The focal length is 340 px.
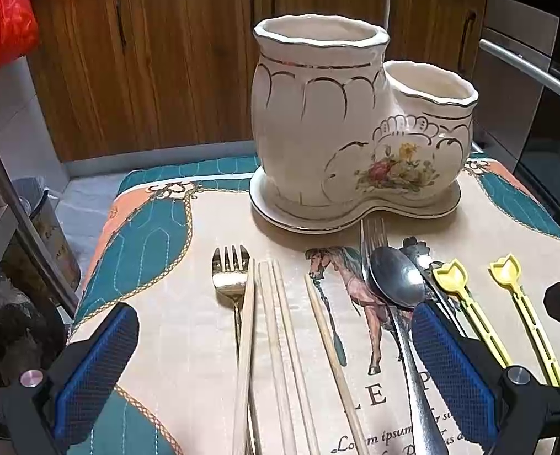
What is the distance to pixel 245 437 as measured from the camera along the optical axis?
0.158 m

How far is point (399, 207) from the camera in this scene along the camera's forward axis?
0.859 feet

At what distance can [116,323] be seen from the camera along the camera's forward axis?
0.095 m

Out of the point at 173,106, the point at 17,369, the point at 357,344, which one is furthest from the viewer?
the point at 173,106

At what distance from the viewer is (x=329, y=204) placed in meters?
0.241

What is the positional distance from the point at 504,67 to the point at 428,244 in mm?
504

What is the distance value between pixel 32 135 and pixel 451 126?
1212 mm

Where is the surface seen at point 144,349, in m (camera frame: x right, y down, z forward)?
(-0.085, 0.077, 0.192)

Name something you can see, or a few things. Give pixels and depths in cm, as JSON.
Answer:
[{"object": "patterned mat", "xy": [187, 347], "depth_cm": 19.6}, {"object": "silver spoon", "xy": [398, 285], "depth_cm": 22.4}, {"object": "silver fork", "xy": [373, 232], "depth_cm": 25.8}, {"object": "gold fork", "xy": [229, 276], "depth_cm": 22.4}, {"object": "cream ceramic two-cup utensil holder", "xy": [358, 137], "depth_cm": 19.7}]

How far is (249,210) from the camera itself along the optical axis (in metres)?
0.287

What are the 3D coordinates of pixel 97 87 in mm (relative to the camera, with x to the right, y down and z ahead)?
(-603, -456, 938)

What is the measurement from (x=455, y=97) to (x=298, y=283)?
0.625 feet

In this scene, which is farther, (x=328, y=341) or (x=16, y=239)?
(x=16, y=239)

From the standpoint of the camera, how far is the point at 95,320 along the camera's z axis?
20.1 cm

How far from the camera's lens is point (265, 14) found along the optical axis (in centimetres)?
88.0

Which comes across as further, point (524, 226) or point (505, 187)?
point (505, 187)

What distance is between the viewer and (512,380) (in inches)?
2.48

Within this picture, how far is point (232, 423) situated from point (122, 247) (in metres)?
0.160
